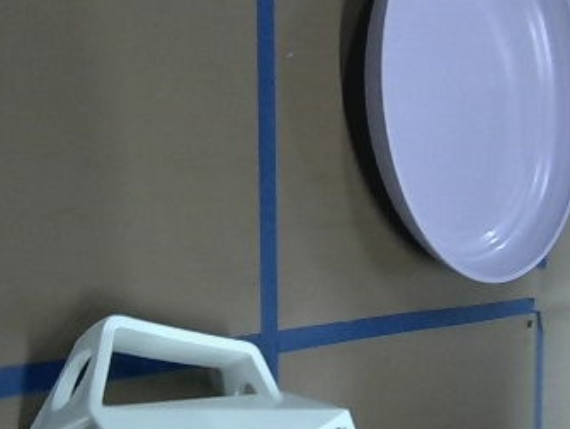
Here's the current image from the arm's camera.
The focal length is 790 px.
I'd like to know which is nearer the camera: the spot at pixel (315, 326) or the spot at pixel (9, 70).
the spot at pixel (9, 70)
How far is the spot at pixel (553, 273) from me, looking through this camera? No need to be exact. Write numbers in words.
fifty-two centimetres
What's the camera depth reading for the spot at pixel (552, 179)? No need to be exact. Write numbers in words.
forty-eight centimetres
